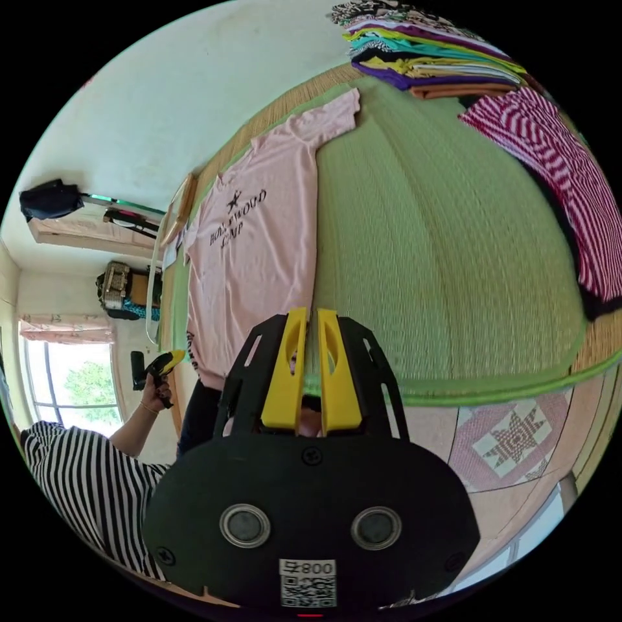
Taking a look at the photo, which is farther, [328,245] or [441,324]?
[328,245]

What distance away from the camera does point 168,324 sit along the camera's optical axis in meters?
0.891

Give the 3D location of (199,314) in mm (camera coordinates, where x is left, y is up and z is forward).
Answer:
(406, 6, 571)

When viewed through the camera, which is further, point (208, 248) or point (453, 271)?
point (208, 248)

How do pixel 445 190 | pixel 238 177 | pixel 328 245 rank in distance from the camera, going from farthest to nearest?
pixel 238 177 > pixel 328 245 > pixel 445 190

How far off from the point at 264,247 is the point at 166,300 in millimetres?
1046

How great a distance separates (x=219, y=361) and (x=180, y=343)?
1.515 ft

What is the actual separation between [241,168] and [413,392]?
77.2 centimetres

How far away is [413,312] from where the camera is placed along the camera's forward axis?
197mm

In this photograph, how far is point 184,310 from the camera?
0.695 metres

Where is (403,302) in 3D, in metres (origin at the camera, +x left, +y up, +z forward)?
(-0.111, 0.016, 0.205)

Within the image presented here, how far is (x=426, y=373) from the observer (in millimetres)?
182

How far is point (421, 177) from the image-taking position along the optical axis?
0.186 metres

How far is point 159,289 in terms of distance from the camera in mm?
2052

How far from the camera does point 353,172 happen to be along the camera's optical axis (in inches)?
9.90

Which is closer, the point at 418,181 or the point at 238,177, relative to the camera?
the point at 418,181

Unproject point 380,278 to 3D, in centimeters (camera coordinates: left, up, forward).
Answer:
(-8.8, 4.9, 22.4)

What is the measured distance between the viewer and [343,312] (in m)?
0.253

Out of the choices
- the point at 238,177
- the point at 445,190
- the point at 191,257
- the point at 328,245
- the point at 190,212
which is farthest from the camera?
the point at 190,212

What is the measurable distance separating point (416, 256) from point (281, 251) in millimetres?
238

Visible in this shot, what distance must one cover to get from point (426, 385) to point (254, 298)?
0.343 m

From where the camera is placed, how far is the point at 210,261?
0.534 m

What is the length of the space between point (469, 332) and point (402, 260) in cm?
11.9
